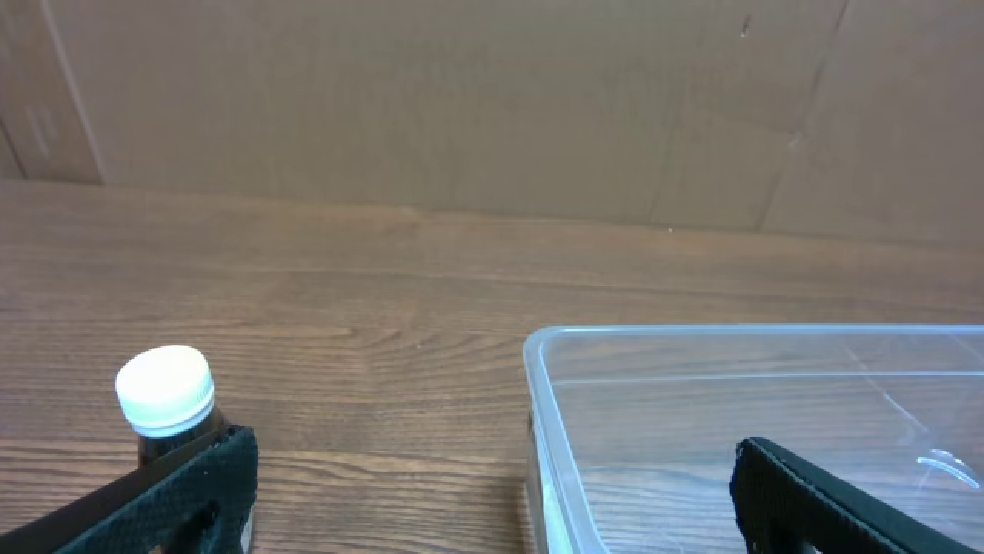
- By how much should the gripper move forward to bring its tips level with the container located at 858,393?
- roughly 17.0 centimeters
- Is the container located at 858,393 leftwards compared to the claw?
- no
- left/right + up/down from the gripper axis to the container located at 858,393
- 22.3 centimeters right, 12.3 centimeters down
